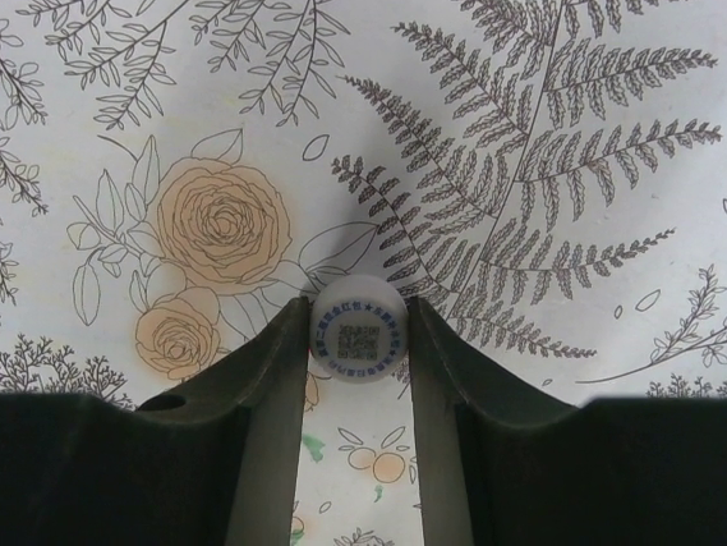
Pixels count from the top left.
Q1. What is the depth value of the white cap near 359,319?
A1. The camera is 13.3 cm from the white cap near 359,319.

